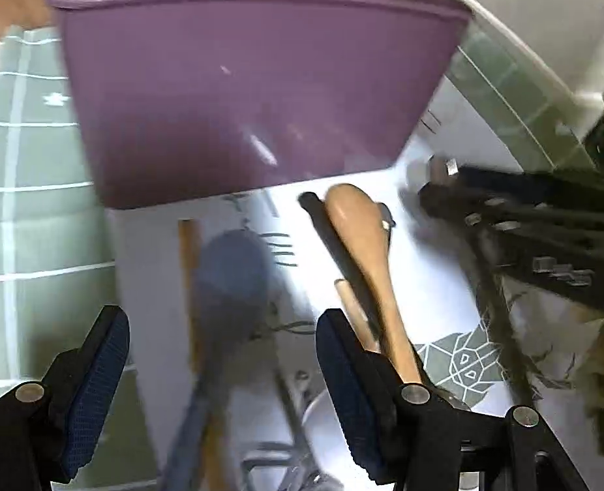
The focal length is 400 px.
<question>Depth of the point at (75,375) from the viewer?
A) 27.0 cm
B) 7.6 cm
C) 14.4 cm
D) 50.7 cm</question>
<answer>B</answer>
<question>Figure out whether the point at (256,59) or the point at (475,336) is nearer the camera.
A) the point at (475,336)
B) the point at (256,59)</question>
<answer>B</answer>
<question>Of the point at (127,338) and the point at (274,213), which sits deeper in the scene?
A) the point at (274,213)
B) the point at (127,338)</question>
<answer>A</answer>
<question>How much distance lies between the point at (521,343) and the point at (127,338), point to point?
A) 20.4 cm
B) 33.8 cm</question>
<answer>A</answer>
<question>Estimate the real-world distance between the point at (75,375) and the point at (475,336).
A) 39.8 cm
B) 18.7 cm
C) 84.4 cm</question>
<answer>B</answer>
<question>The point at (480,293) — depth?
A) 21.2 cm
B) 11.0 cm</question>
<answer>A</answer>
